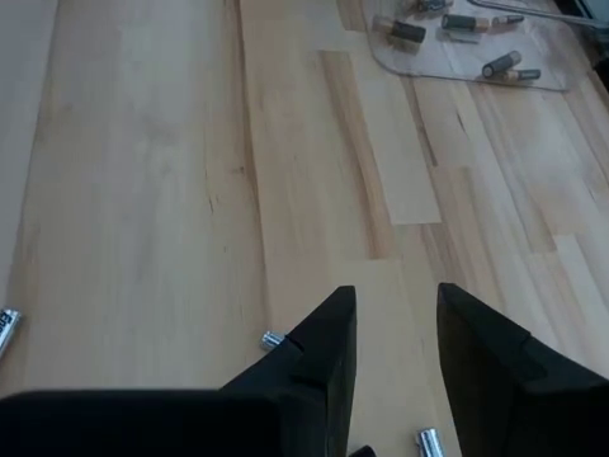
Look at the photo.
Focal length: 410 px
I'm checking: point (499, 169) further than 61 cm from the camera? nope
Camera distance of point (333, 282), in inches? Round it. 11 in
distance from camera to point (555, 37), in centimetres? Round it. 44 cm
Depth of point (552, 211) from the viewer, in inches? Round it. 13 in
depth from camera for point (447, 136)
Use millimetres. 345 mm
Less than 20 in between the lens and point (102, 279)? yep
